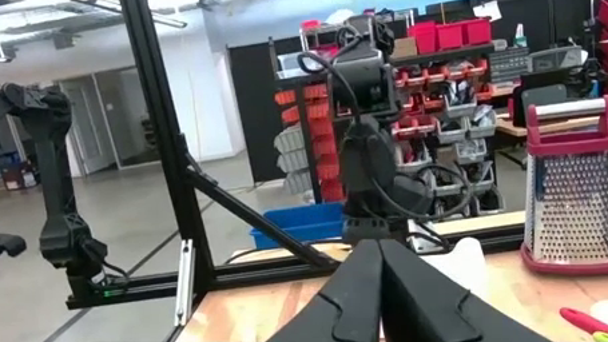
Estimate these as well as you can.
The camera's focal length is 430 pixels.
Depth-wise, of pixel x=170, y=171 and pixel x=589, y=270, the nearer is pixel x=589, y=270.
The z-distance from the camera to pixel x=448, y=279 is 3.1 in.
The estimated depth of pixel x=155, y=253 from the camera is 133.0 in.
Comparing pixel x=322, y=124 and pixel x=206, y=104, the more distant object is pixel x=206, y=104.
